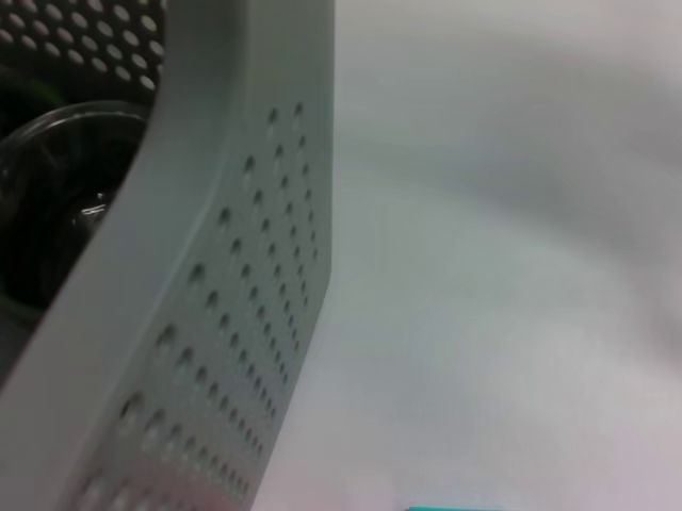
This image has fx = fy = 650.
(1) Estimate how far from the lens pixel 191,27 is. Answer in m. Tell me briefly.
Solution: The z-distance from the camera to pixel 191,27 is 0.067 meters.
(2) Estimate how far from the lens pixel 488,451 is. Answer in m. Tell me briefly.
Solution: The z-distance from the camera to pixel 488,451 is 0.211 meters.
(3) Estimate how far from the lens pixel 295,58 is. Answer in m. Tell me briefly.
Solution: The z-distance from the camera to pixel 295,58 is 0.111 meters.
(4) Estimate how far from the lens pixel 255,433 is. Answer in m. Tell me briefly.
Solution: The z-distance from the camera to pixel 255,433 is 0.170 meters.
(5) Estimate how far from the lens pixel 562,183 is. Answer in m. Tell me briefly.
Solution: The z-distance from the camera to pixel 562,183 is 0.254 meters.
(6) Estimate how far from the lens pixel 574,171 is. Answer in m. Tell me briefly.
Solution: The z-distance from the camera to pixel 574,171 is 0.256 meters.
